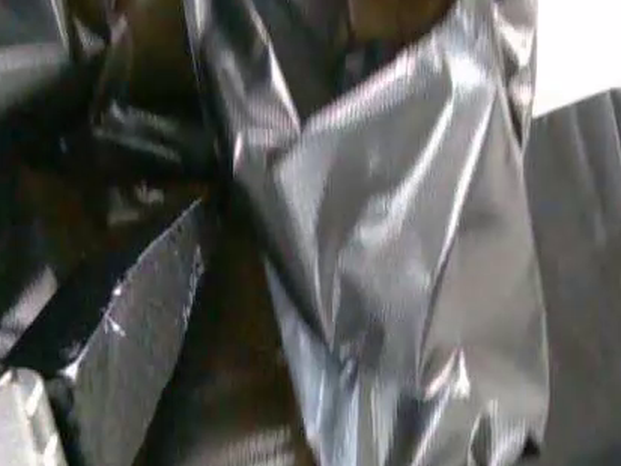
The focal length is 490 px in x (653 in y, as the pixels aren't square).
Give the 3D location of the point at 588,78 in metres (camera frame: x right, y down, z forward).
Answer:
(0.229, -0.095, 0.377)

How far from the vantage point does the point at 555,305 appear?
0.358 meters

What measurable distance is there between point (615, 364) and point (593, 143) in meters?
0.122

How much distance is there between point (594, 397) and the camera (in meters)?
0.341

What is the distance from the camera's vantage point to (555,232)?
1.160ft

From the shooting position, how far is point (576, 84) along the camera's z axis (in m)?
0.382

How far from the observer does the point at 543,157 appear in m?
0.352

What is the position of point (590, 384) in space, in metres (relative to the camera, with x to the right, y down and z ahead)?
(0.206, 0.084, 0.343)

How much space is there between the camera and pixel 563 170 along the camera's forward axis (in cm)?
34.6

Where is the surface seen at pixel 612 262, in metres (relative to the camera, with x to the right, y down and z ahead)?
(0.220, 0.017, 0.334)

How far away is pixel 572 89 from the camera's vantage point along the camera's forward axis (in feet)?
1.259

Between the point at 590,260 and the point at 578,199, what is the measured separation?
0.035 m

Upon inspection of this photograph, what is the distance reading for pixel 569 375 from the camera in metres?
0.352

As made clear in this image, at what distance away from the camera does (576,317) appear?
1.147 feet
